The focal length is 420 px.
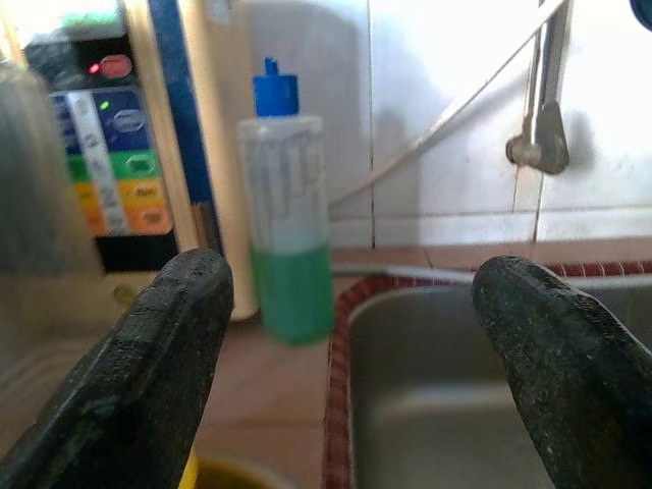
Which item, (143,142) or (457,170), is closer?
(143,142)

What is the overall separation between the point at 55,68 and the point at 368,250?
33.5cm

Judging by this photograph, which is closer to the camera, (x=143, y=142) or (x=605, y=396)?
(x=605, y=396)

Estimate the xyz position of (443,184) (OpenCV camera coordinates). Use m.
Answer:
(0.129, -0.066, 0.458)

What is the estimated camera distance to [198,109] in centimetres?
25.7

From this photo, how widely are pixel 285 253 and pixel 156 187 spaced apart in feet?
0.32

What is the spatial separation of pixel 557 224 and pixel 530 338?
457 millimetres

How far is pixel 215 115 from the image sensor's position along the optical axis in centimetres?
26.0

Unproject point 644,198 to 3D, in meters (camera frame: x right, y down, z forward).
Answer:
(0.360, -0.052, 0.460)

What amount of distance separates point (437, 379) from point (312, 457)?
0.818ft

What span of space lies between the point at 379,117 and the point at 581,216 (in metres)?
0.26

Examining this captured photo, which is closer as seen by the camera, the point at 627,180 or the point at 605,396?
the point at 605,396

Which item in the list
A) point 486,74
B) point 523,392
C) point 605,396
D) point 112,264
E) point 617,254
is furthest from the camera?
point 617,254

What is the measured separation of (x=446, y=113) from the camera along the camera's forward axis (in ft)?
1.32

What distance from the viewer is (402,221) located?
47.5 centimetres

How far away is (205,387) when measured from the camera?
0.08 metres

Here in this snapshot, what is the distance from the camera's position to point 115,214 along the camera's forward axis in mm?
286

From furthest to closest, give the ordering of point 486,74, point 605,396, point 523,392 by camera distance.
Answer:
point 486,74, point 523,392, point 605,396

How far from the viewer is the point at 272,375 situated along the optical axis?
0.29 m

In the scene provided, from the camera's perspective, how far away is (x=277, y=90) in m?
0.26

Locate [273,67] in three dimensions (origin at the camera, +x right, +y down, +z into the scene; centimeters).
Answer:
(-3.6, -11.4, 26.4)

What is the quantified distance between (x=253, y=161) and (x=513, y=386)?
0.22 meters

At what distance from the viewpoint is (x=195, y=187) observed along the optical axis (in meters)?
0.28
